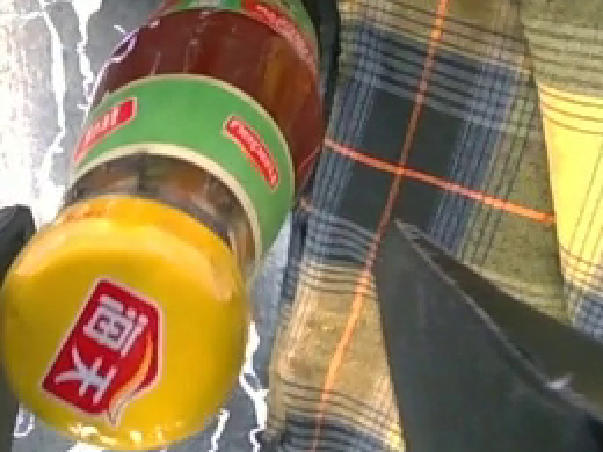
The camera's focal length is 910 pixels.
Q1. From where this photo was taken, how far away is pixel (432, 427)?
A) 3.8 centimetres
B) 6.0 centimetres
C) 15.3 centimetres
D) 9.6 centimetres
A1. D

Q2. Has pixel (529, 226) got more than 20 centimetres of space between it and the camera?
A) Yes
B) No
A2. A

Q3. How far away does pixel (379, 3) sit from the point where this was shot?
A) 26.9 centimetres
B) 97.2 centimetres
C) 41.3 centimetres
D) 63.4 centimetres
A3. A

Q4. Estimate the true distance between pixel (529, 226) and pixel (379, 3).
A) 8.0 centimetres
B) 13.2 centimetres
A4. A

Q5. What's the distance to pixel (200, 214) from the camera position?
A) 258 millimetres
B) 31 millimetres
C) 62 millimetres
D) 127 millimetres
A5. D

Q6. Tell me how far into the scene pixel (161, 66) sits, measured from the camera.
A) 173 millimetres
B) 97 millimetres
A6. A

